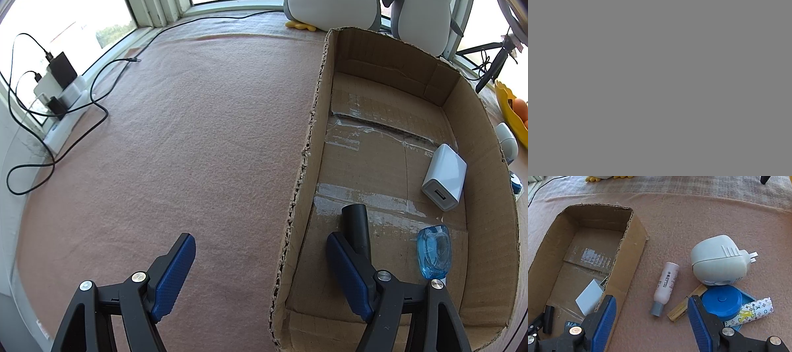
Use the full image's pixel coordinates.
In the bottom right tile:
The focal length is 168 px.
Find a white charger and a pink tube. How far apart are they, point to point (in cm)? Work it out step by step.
White charger: at (589, 298), depth ≈ 22.0 cm
Pink tube: at (666, 287), depth ≈ 20.8 cm
Difference in the image plane ≈ 10.8 cm
Depth difference = 22.0 − 20.8 = 1.2 cm
Total distance = √(difference in the image plane² + depth difference²) = √(10.8² + 1.2²) = 10.9 cm
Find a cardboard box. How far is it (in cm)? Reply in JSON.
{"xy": [636, 244], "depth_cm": 22.9}
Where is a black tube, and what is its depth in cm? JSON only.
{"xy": [548, 319], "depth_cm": 23.6}
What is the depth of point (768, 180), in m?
0.25
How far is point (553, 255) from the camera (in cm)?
27.7
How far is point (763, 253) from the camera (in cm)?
20.5
